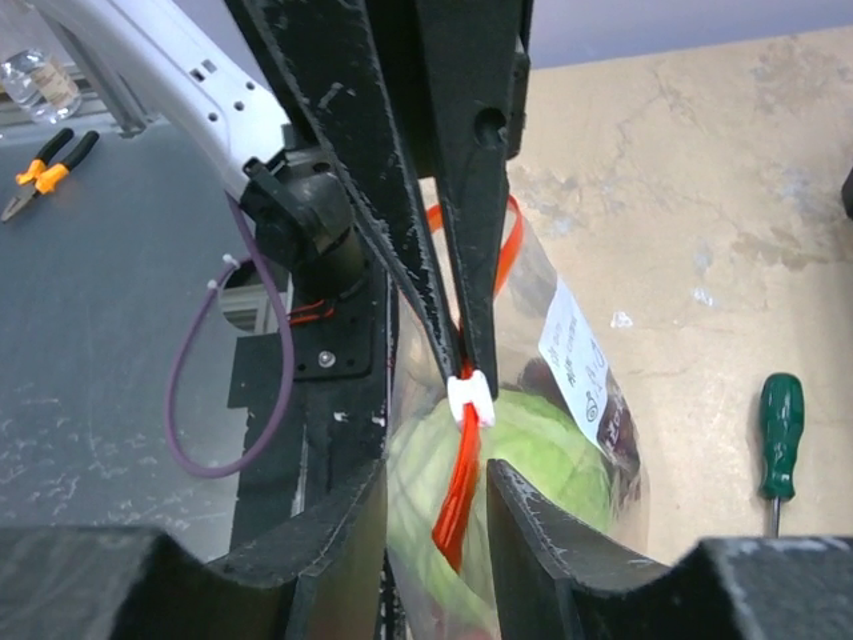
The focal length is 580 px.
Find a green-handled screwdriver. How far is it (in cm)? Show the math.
Position in the image: (780, 427)
Edge pixels: (781, 374), (781, 504)
Apparent size = 504 - 374 = 130 px
True size ≈ 8.7 cm
Depth = focal length × true size / apparent size = 580 × 8.7 / 130 = 38.8 cm
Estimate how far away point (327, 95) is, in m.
0.122
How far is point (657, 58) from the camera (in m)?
0.629
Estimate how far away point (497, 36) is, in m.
0.119
